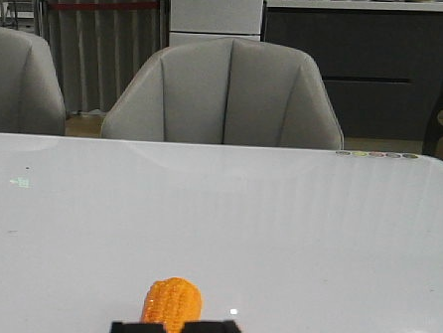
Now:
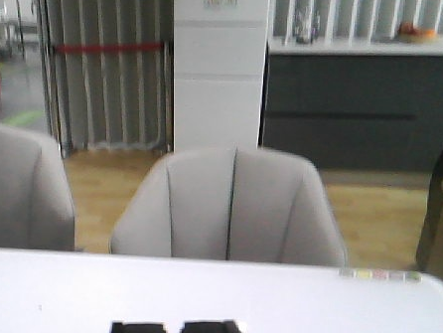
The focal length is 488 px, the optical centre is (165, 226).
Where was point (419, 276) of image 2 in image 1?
[417, 153]
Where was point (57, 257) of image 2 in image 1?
[45, 135]
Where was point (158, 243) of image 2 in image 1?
[151, 136]
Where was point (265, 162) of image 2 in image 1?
[263, 53]
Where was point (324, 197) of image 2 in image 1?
[322, 87]
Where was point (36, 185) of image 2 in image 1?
[25, 81]
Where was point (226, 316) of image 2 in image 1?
[220, 175]
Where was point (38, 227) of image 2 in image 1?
[27, 127]
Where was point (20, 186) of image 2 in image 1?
[9, 86]
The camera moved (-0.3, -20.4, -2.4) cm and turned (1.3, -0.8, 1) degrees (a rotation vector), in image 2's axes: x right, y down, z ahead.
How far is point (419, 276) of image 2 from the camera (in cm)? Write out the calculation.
Match in image 1: (417, 153)
Lens distortion: small
Corrected for the turn = (417, 153) rotated by (-1.3, 0.8, -1) degrees = (424, 159)
Disparity in y = 159 - 276 = -117 px
Pixels from centre = 159 - 226 = -67 px
Depth = (focal length * move down - pixels from centre * move ahead) / disparity = (488 * (-20.4) - (-67) * (-2.4)) / (-117) = (-9955.2 - 160.8) / (-117) = -10116 / (-117) = 86.5 cm
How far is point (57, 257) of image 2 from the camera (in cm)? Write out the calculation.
Match in image 1: (45, 135)
Lens distortion: small
Corrected for the turn = (45, 135) rotated by (-1.3, 0.8, -1) degrees = (51, 149)
Disparity in y = 149 - 257 = -108 px
Pixels from centre = 149 - 226 = -77 px
Depth = (focal length * move down - pixels from centre * move ahead) / disparity = (488 * (-20.4) - (-77) * (-2.4)) / (-108) = (-9955.2 - 184.8) / (-108) = -10140 / (-108) = 93.9 cm
